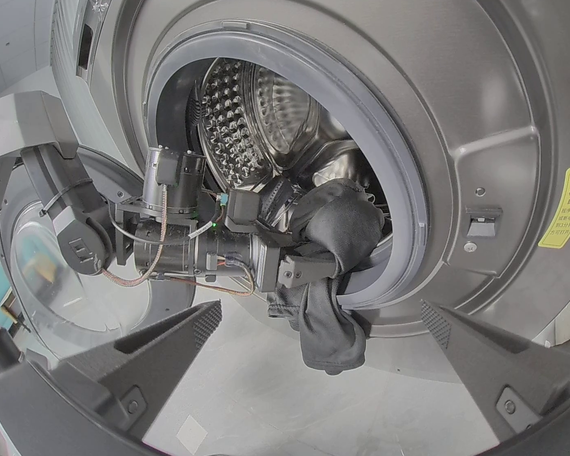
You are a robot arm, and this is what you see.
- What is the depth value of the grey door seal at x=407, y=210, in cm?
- 10.9 cm
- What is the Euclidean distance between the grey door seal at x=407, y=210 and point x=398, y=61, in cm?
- 7.9 cm
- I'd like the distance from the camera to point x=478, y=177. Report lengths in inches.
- 3.0 in
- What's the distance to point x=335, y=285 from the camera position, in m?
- 0.249 m
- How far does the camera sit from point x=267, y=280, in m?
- 0.206 m
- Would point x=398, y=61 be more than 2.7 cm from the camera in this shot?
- yes
